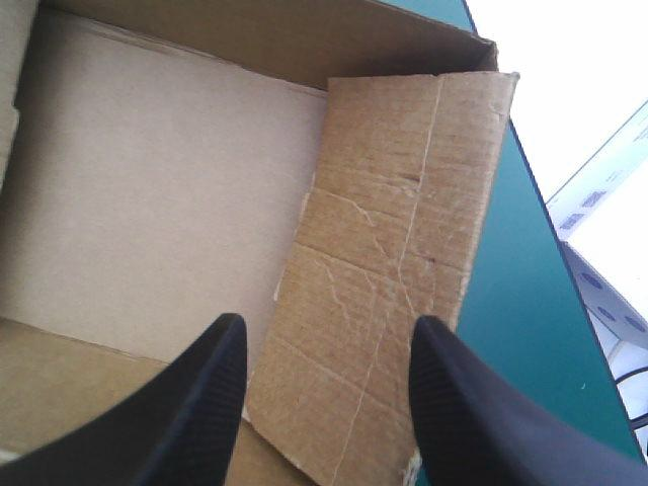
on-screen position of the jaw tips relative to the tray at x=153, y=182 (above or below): below
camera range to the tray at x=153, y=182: 11.5 in
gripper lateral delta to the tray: left: 3.9 in
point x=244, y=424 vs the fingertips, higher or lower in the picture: lower
